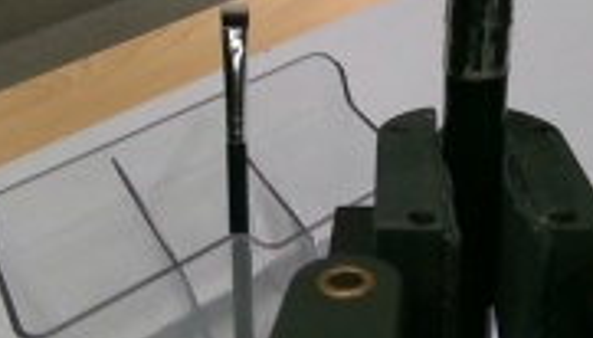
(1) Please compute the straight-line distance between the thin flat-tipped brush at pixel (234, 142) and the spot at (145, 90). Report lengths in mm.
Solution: about 221 millimetres
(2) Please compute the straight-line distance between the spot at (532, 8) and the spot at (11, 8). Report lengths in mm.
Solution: about 1494 millimetres
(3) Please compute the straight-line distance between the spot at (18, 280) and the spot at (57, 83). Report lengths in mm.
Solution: about 272 millimetres
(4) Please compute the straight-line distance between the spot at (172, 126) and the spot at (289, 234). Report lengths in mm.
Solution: about 55 millimetres
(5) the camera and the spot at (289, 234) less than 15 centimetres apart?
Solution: no
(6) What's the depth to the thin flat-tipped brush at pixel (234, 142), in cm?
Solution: about 25.3 centimetres
